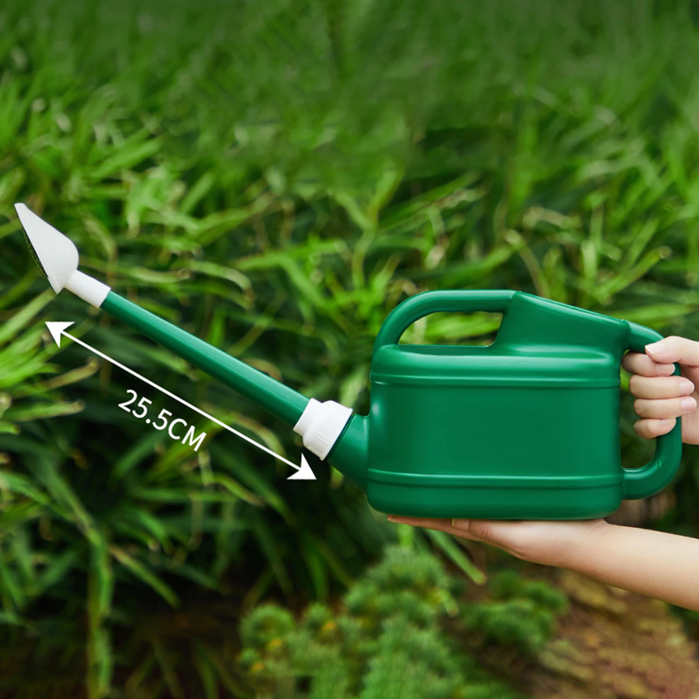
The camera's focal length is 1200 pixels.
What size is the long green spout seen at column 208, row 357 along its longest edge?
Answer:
About 35.6 centimeters.
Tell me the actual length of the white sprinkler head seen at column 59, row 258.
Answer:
About 10.6 centimeters.
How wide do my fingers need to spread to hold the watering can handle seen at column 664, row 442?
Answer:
About 5.5 centimeters.
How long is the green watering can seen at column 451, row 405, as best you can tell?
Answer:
About 51.6 centimeters.
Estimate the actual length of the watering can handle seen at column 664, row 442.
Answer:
About 13.8 centimeters.
